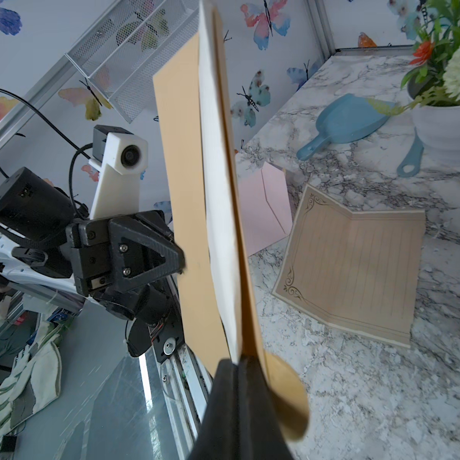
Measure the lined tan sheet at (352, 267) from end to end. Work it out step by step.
Real size ≈ 18.1 cm
Edges: (339, 328), (364, 211)
Size in pixels = sqrt((364 - 339)^2 + (328 - 211)^2) = 120 px
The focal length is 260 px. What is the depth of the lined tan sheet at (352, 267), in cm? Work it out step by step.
Depth = focal length * real size / size in pixels = 260 * 18.1 / 120 = 39.2 cm
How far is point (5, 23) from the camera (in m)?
0.49
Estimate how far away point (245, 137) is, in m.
0.80
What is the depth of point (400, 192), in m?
0.41
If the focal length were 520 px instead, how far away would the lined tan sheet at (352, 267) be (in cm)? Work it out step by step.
Depth = focal length * real size / size in pixels = 520 * 18.1 / 120 = 78.4 cm
